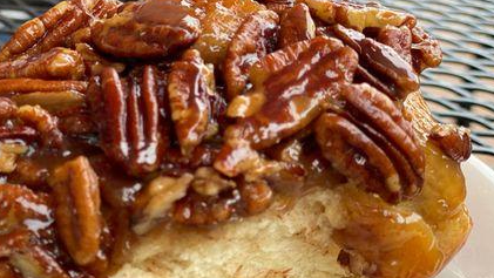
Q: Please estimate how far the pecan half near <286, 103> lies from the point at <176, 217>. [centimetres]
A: Around 3cm
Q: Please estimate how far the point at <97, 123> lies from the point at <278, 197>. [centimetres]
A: Around 3cm
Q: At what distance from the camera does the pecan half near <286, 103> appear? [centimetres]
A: Around 23cm
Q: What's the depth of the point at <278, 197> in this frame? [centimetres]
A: Around 23cm
